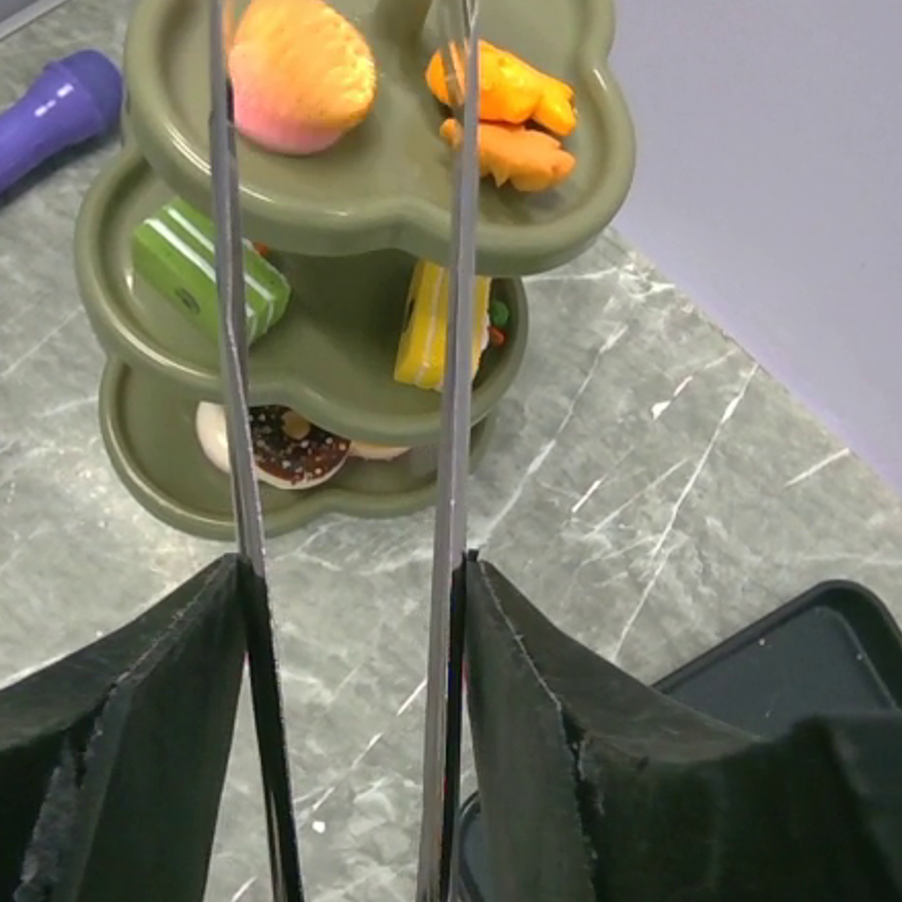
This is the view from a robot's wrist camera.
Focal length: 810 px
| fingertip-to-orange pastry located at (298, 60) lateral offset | 22 mm left |
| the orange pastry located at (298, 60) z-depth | 256 mm |
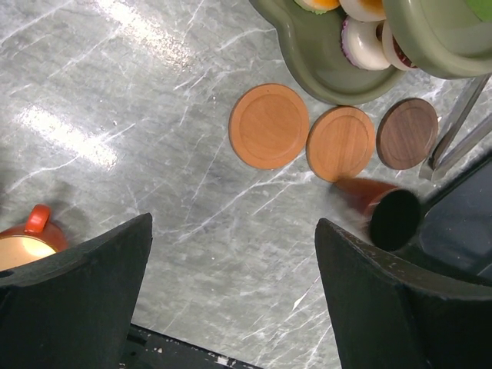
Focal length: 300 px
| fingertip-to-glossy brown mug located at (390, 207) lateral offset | 150 mm right |
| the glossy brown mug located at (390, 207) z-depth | 301 mm |
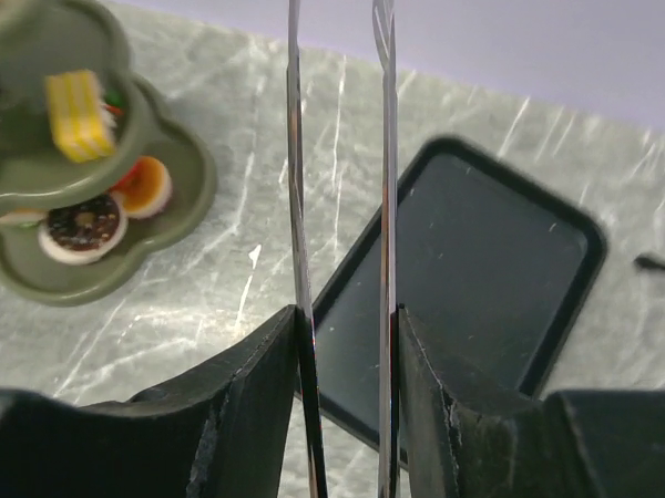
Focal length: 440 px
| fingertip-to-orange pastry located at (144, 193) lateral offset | 221 mm left |
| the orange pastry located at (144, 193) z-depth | 445 mm |
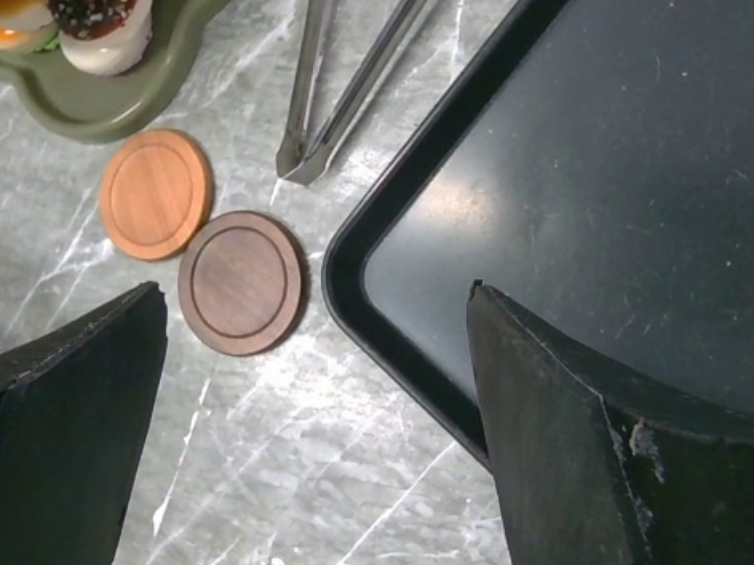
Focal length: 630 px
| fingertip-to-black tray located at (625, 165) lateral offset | 150 mm right |
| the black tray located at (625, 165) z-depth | 318 mm |
